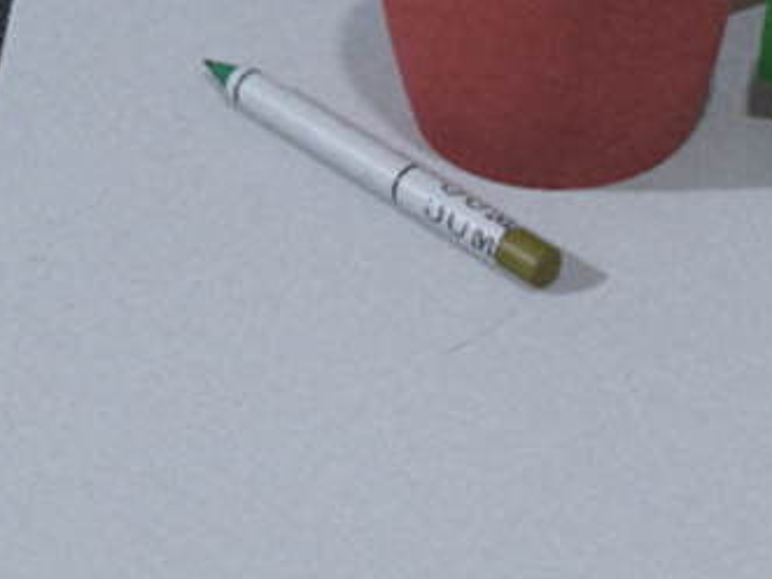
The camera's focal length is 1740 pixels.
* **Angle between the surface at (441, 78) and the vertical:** 8 deg
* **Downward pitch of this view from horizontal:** 41 deg
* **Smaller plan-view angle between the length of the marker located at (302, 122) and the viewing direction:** 40 deg
